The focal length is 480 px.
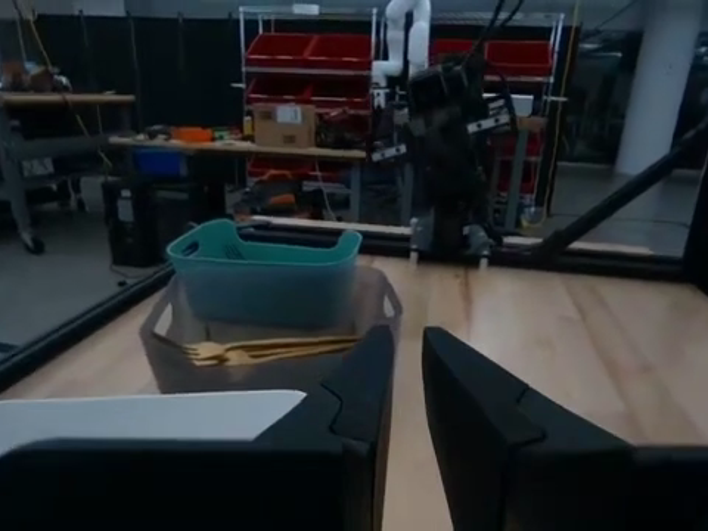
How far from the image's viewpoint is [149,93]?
14.246 feet

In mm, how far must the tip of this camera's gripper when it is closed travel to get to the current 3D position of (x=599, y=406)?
355

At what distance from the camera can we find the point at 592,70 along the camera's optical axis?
4766 millimetres

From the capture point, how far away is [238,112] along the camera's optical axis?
4.280 metres

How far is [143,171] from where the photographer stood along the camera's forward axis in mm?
3156

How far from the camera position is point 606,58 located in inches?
185.43

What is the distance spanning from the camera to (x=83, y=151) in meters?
3.509

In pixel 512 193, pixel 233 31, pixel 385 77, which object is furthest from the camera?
pixel 233 31

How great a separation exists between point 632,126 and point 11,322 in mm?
5456

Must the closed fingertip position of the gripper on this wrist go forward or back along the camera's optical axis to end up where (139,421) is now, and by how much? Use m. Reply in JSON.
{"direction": "forward", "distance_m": 0.145}

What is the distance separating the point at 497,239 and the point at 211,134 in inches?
104.51

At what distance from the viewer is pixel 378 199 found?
3.174 m

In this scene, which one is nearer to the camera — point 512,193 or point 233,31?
point 512,193

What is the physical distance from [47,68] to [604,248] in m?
4.118

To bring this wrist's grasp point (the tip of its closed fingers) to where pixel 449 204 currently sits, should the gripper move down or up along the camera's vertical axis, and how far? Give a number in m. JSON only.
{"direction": "up", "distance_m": 0.112}

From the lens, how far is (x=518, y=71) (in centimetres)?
392.0

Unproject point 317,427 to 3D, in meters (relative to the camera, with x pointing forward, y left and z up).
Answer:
(0.062, 0.005, -0.021)

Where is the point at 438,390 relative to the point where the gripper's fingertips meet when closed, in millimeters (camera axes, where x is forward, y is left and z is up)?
(-21, -2, -3)

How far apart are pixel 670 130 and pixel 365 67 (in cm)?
332.5

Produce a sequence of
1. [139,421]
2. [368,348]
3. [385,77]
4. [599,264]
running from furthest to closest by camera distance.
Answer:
[385,77] → [599,264] → [139,421] → [368,348]

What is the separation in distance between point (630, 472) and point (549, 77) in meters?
4.432

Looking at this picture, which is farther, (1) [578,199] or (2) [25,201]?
(1) [578,199]

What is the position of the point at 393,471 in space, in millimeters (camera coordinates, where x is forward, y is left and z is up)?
(312, -26, -136)

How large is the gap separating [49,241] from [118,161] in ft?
2.448

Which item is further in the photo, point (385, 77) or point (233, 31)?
point (233, 31)

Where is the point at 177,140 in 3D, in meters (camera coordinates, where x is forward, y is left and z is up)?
(2.974, 1.082, 0.767)

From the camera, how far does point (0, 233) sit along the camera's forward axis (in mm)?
3563
